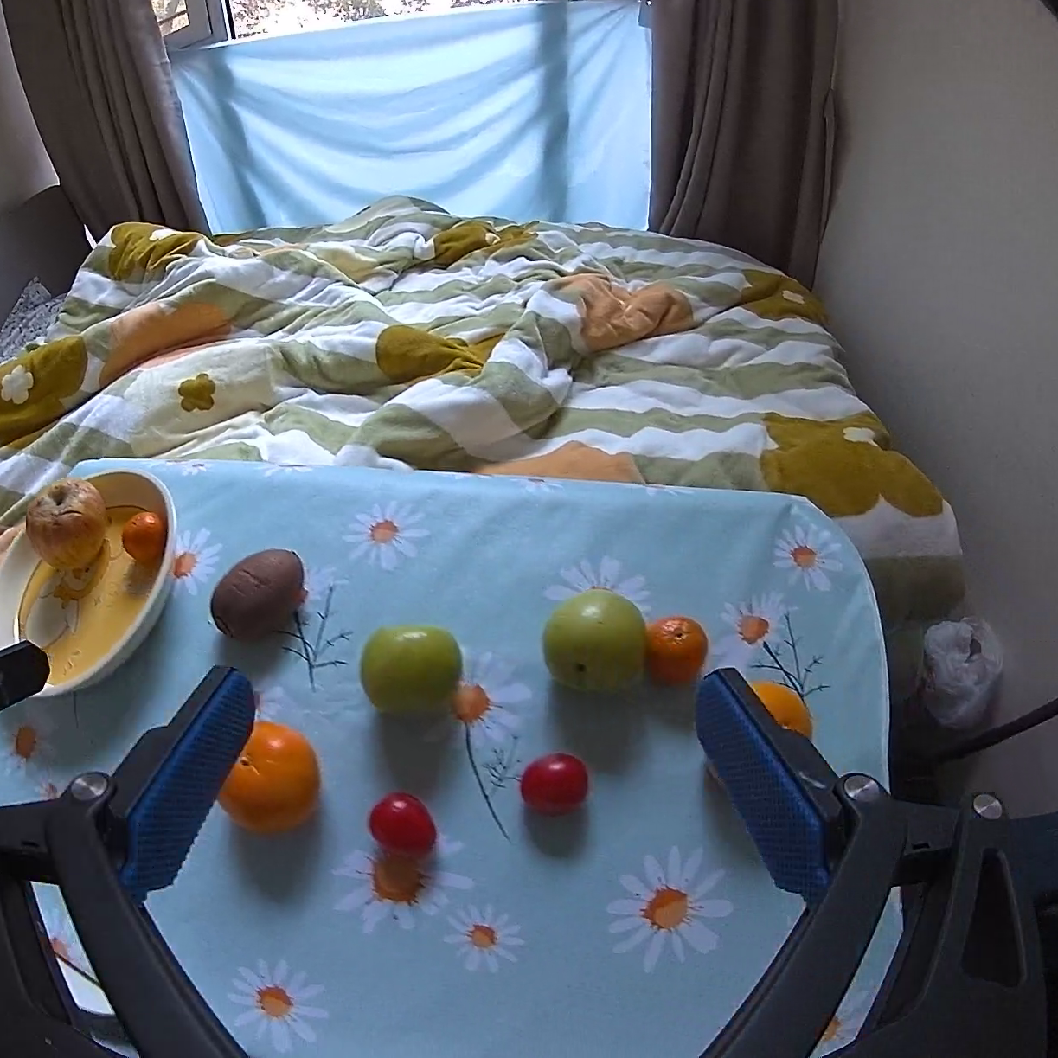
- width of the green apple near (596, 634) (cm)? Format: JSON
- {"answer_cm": 5.1}
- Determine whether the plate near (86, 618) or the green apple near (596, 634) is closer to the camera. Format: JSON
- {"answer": "green apple"}
